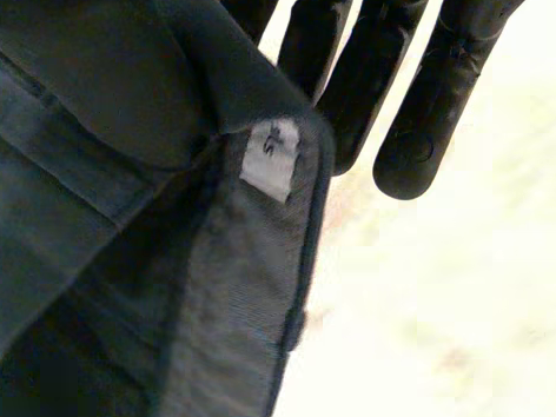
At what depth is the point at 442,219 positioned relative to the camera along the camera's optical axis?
673mm

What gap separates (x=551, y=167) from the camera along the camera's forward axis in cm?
62.8

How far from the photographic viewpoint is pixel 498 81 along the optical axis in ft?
2.098

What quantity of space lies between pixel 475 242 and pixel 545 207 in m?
0.100

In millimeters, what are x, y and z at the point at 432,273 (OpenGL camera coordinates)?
(223, -94, -682)

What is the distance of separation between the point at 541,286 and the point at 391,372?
0.793ft

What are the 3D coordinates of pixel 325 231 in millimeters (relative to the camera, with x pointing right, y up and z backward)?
(73, -35, -726)

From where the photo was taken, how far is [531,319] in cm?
64.6

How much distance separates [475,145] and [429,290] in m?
0.216

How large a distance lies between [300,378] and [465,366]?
244 mm

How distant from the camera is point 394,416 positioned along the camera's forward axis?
0.709 metres

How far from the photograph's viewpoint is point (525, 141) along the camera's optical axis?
25.00 inches

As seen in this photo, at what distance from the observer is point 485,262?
0.660m

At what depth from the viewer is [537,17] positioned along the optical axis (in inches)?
24.39

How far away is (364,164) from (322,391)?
357 millimetres

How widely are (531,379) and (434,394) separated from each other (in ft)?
0.429

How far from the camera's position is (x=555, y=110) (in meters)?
0.622

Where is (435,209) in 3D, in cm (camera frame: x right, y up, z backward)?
(22.5, 0.0, -67.5)
